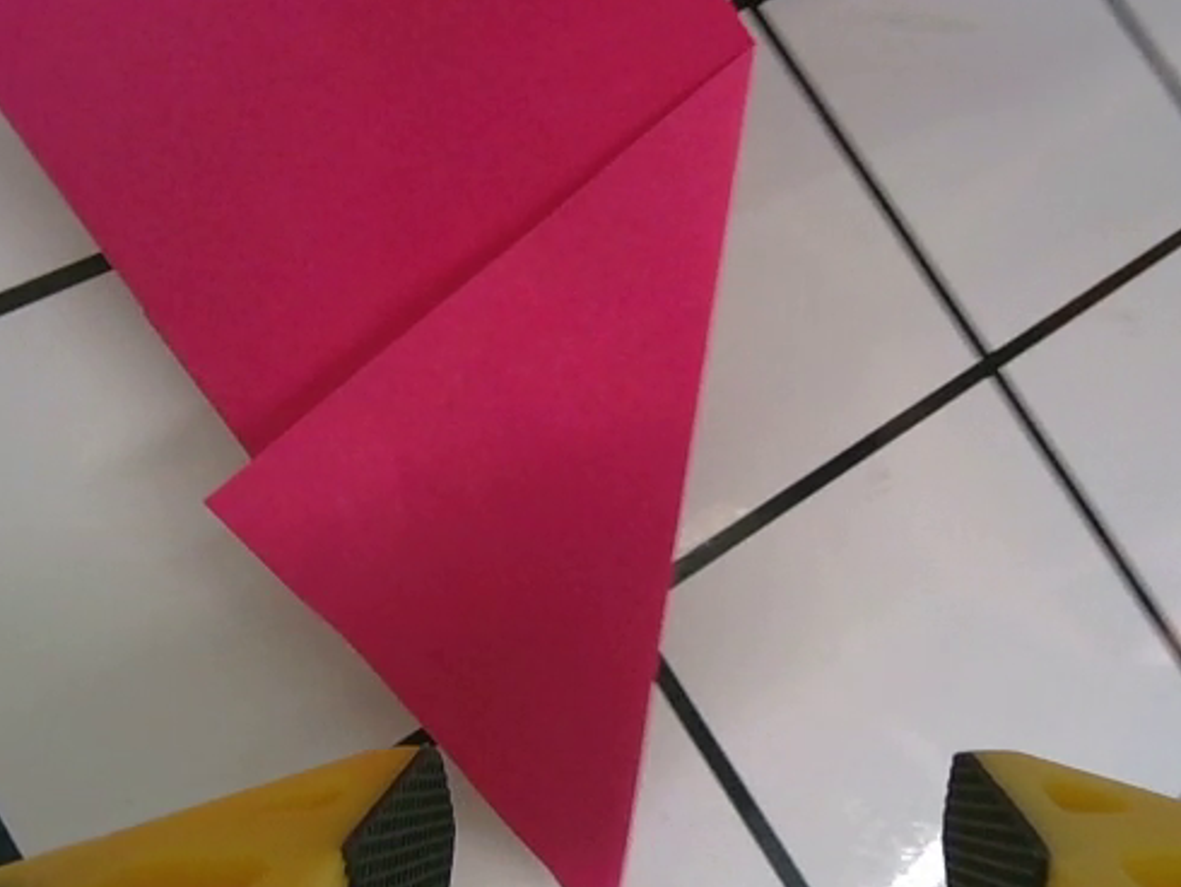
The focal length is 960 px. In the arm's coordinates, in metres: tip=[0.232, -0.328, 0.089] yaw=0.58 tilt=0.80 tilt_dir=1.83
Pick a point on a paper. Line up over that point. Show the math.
Paper: at (391, 145)
Going straight down, the gripper lands at: (591, 771)
Offset right in the image ~ -0.035 m
Offset up in the image ~ 0.079 m
Image right, in the arm's axes = (cos(yaw), sin(yaw)) = (cos(0.58), sin(0.58)) = (0.836, 0.548)
Image up, in the arm's axes = (-sin(yaw), cos(yaw)) = (-0.548, 0.836)
Move = offset right * image right + offset up * image up = -0.035 * (0.836, 0.548) + 0.079 * (-0.548, 0.836) = (-0.073, 0.047) m
Goal = tip + move = (0.232, -0.328) + (-0.073, 0.047) = (0.159, -0.281) m
Distance to move = sqrt((-0.073)**2 + 0.047**2) = 0.087 m
Already lined up (within 0.02 m)? 0.087 >= 0.02, so no
